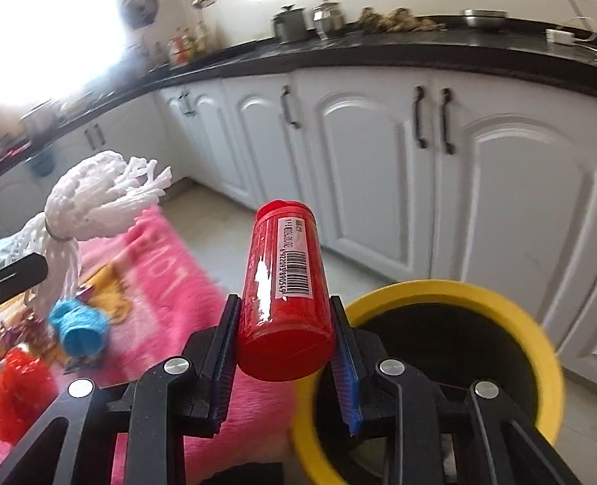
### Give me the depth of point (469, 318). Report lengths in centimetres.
Somewhere near 33.6 centimetres.

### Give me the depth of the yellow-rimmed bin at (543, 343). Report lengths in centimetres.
Somewhere near 25.2 centimetres.

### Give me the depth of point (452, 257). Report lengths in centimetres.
Somewhere near 69.4 centimetres.

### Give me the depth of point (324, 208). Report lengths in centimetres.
Somewhere near 99.9 centimetres.

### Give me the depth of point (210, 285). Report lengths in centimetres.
Somewhere near 36.6 centimetres.

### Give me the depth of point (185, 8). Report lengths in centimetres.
Somewhere near 180.9 centimetres.

